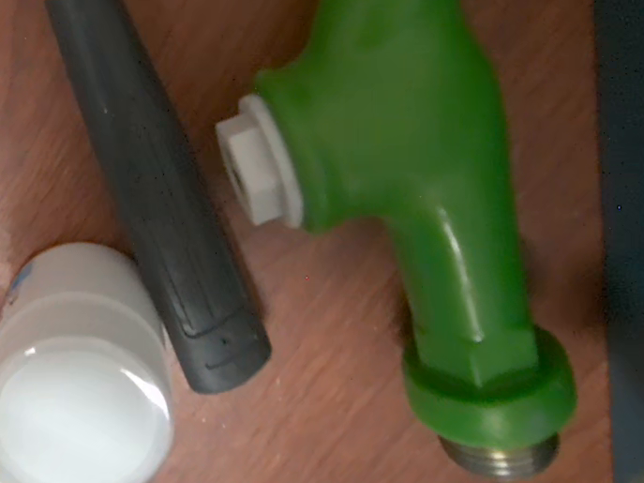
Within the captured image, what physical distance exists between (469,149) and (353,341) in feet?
0.170

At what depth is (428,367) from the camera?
0.141 m

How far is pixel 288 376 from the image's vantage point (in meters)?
0.152

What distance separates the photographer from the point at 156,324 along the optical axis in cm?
11.9

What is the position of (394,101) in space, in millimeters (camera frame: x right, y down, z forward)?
(10, -21, 112)

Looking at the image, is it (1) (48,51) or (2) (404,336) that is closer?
(1) (48,51)

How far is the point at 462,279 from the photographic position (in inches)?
5.06

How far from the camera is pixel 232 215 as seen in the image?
0.133 meters

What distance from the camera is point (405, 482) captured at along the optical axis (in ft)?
0.565

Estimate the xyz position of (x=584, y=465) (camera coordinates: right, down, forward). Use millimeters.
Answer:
(55, 47, 183)

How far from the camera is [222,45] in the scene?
12.0 cm

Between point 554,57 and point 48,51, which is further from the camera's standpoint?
point 554,57

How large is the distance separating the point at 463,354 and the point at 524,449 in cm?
2.1

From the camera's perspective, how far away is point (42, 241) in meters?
0.122

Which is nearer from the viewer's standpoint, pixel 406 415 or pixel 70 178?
pixel 70 178

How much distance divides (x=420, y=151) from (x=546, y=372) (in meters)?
0.047

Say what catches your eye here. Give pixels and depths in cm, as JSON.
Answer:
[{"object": "hammer", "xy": [134, 158], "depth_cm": 11.0}, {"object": "green toy drill", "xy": [397, 138], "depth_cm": 11.4}]

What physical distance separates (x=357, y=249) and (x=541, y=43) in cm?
4.8
